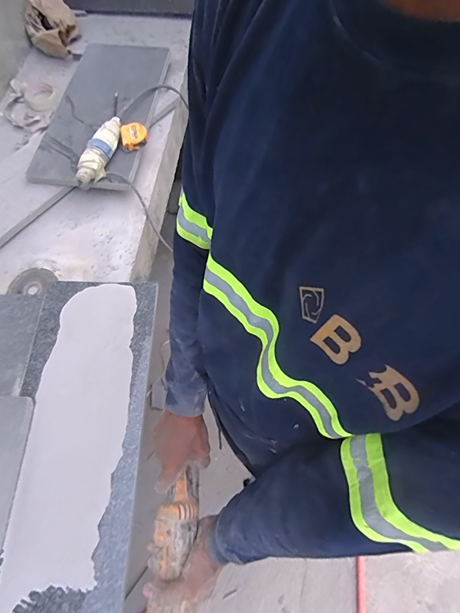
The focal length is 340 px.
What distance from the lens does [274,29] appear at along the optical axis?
18.8 cm

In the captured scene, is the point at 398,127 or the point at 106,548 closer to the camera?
the point at 398,127

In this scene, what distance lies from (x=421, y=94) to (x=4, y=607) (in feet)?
2.322

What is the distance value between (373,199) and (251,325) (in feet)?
0.593

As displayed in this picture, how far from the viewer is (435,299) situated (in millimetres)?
148

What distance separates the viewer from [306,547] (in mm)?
322

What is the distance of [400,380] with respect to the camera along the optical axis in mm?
177

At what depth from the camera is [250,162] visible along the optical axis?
0.734ft

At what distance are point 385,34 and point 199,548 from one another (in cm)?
55.7

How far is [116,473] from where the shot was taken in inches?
21.06

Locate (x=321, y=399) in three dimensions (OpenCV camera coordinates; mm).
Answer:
(68, 69, 257)

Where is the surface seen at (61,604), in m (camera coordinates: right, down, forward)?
(-0.232, 0.409, 0.473)

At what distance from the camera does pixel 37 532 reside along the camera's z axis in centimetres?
50.2

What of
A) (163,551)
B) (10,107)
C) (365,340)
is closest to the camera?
(365,340)

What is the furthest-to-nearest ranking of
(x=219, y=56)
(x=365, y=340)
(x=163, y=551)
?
(x=163, y=551) → (x=219, y=56) → (x=365, y=340)

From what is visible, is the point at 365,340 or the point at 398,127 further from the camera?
the point at 365,340

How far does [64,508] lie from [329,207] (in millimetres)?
574

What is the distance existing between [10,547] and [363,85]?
0.674 m

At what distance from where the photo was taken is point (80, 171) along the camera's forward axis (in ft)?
2.331

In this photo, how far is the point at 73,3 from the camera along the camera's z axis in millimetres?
1041

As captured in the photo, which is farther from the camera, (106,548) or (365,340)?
(106,548)

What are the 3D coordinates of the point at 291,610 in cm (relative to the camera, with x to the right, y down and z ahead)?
(19.3, 95.6, 108.9)

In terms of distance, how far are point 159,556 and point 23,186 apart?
781mm
